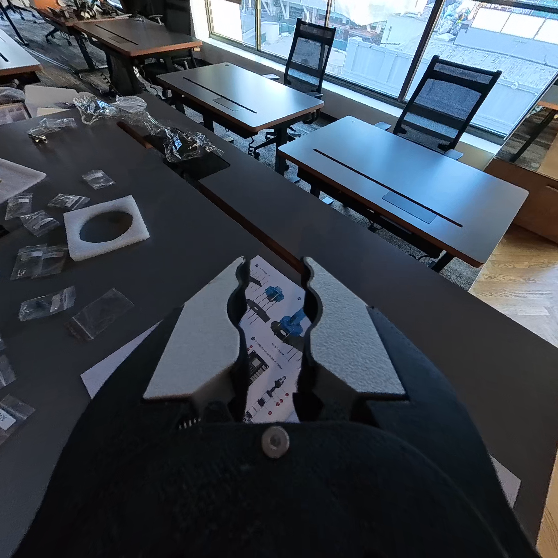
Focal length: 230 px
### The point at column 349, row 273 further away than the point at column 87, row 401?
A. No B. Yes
B.

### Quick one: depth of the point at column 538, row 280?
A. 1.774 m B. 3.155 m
A.

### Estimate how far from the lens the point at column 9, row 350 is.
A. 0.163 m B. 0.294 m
B.

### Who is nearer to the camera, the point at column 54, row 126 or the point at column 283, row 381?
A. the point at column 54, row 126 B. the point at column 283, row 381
B.

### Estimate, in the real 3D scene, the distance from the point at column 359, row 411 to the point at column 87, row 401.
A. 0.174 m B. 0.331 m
B.

